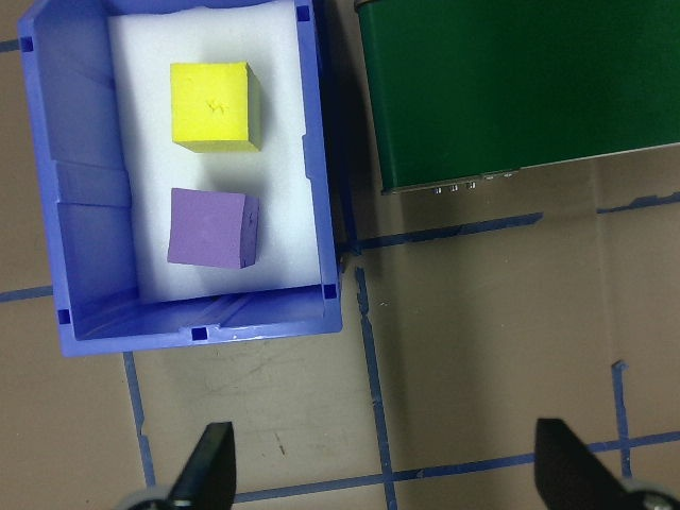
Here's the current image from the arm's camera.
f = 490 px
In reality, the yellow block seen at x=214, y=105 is 6.1 cm wide.
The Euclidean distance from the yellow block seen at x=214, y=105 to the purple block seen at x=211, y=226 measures 9.4 cm.
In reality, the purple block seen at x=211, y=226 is 7.4 cm wide.
